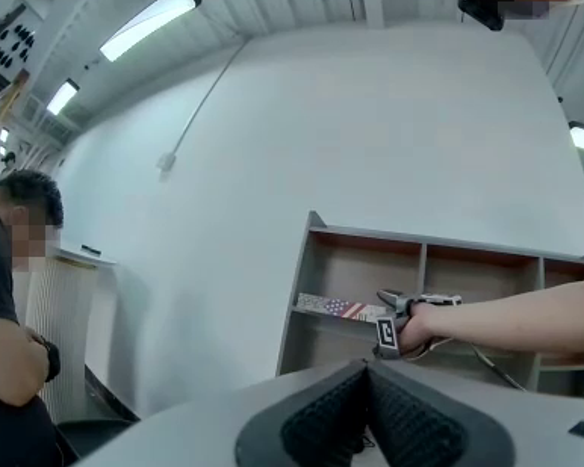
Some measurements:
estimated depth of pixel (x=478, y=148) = 24.6 inches
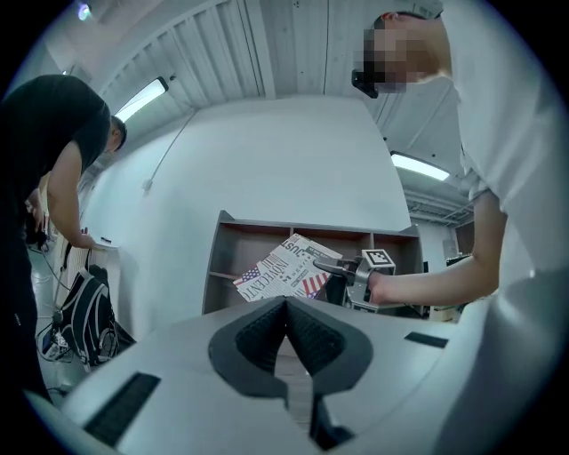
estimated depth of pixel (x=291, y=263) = 13.5 inches
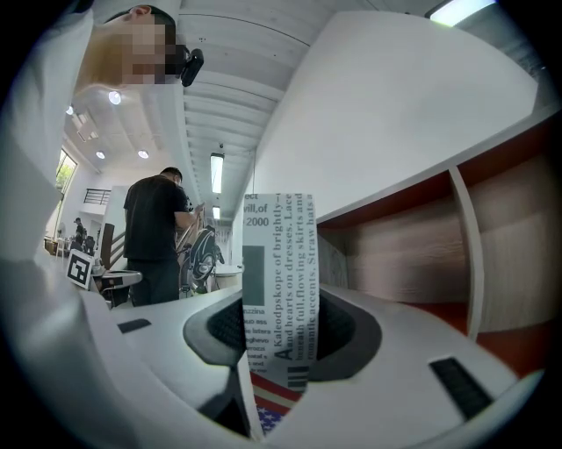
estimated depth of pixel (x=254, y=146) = 80.9 inches
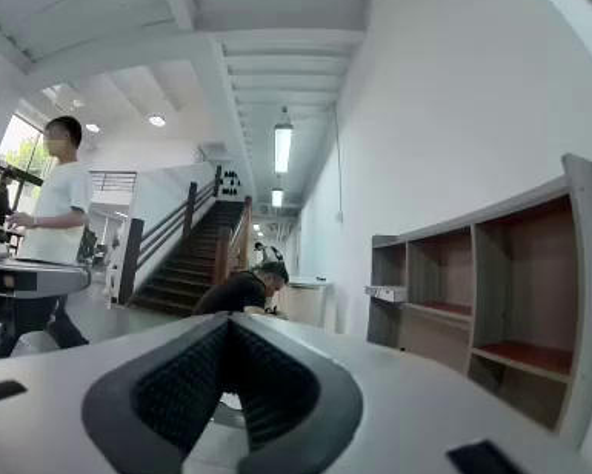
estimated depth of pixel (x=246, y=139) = 128.5 inches
